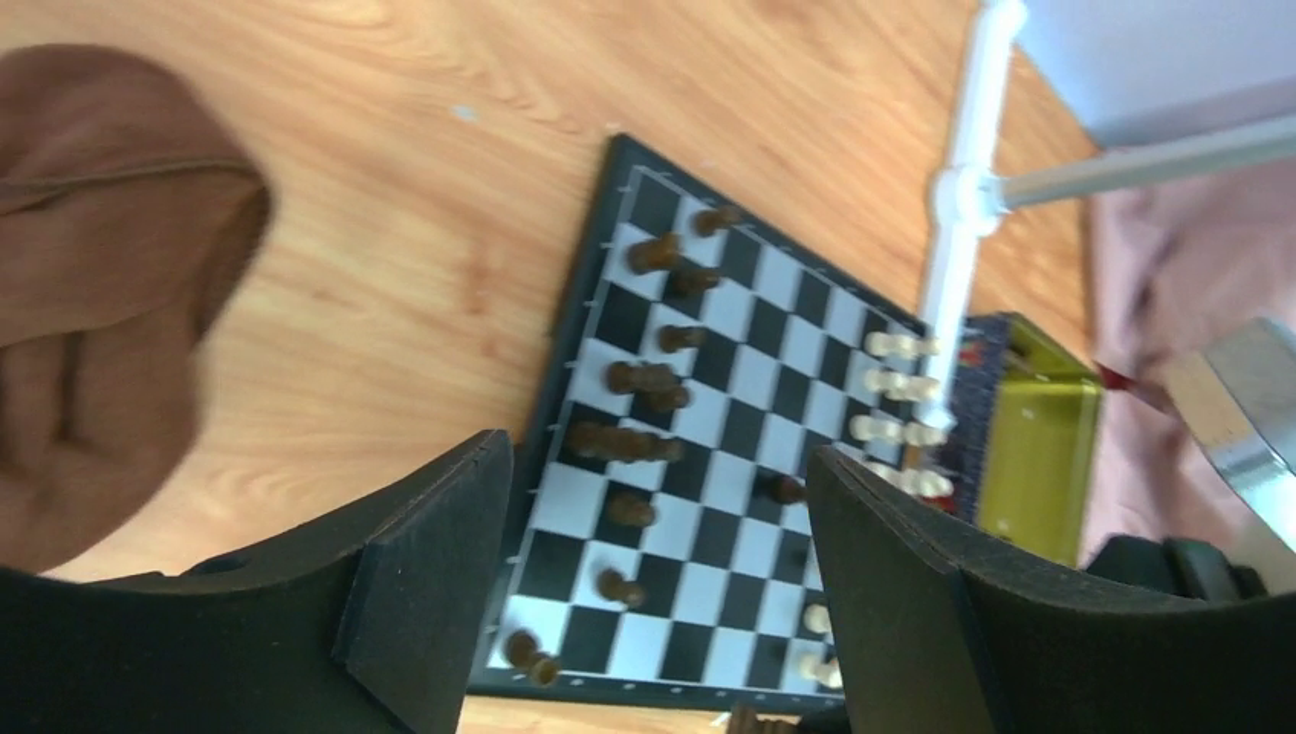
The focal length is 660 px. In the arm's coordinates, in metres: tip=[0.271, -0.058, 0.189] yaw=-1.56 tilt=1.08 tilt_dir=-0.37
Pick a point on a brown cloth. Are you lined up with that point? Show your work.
Brown cloth: pixel (132, 184)
Going straight down, the gripper lands at: (435, 438)
Gap right in the image ~ -0.111 m
Gap up in the image ~ 0.079 m
Image right, in the arm's axes = (cos(yaw), sin(yaw)) = (cos(-1.56), sin(-1.56)) = (0.011, -1.000)
Image up, in the arm's axes = (-sin(yaw), cos(yaw)) = (1.000, 0.011)
Move = gap right * image right + gap up * image up = -0.111 * (0.011, -1.000) + 0.079 * (1.000, 0.011) = (0.078, 0.112) m
New position = tip + move = (0.271, -0.058) + (0.078, 0.112) = (0.349, 0.054) m
Length of the move = sqrt(0.078**2 + 0.112**2) = 0.136 m
Lined up (within 0.02 m)? 0.136 >= 0.02, so no
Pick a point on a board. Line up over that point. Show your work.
Board: pixel (699, 650)
Going straight down, the gripper lands at: (435, 438)
Gap right in the image ~ 0.145 m
Gap up in the image ~ -0.116 m
Image right, in the arm's axes = (cos(yaw), sin(yaw)) = (cos(-1.56), sin(-1.56)) = (0.011, -1.000)
Image up, in the arm's axes = (-sin(yaw), cos(yaw)) = (1.000, 0.011)
Move = gap right * image right + gap up * image up = 0.145 * (0.011, -1.000) + (-0.116) * (1.000, 0.011) = (-0.114, -0.146) m
New position = tip + move = (0.271, -0.058) + (-0.114, -0.146) = (0.157, -0.204) m
Length of the move = sqrt((-0.114)**2 + (-0.146)**2) = 0.185 m
Already lined up (within 0.02 m)? 0.185 >= 0.02, so no
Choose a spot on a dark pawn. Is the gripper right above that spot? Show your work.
Dark pawn: pixel (654, 256)
Going straight down, the gripper lands at: (435, 438)
Gap right in the image ~ 0.091 m
Gap up in the image ~ 0.091 m
Image right, in the arm's axes = (cos(yaw), sin(yaw)) = (cos(-1.56), sin(-1.56)) = (0.011, -1.000)
Image up, in the arm's axes = (-sin(yaw), cos(yaw)) = (1.000, 0.011)
Move = gap right * image right + gap up * image up = 0.091 * (0.011, -1.000) + 0.091 * (1.000, 0.011) = (0.092, -0.090) m
New position = tip + move = (0.271, -0.058) + (0.092, -0.090) = (0.363, -0.148) m
Length of the move = sqrt(0.092**2 + (-0.090)**2) = 0.129 m
Lined up (within 0.02 m)? 0.129 >= 0.02, so no
